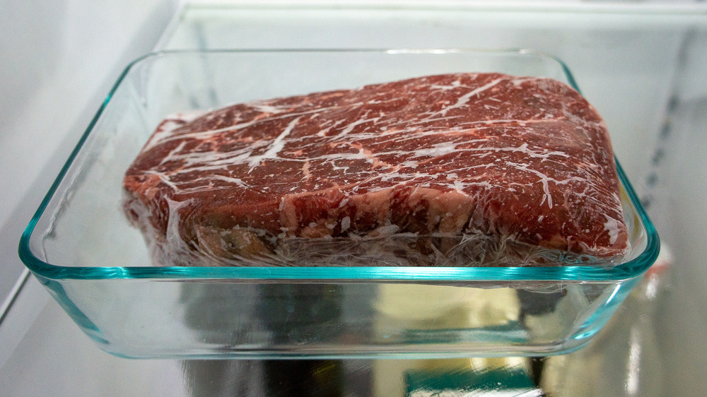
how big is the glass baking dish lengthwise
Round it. 20cm
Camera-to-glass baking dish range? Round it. 25cm
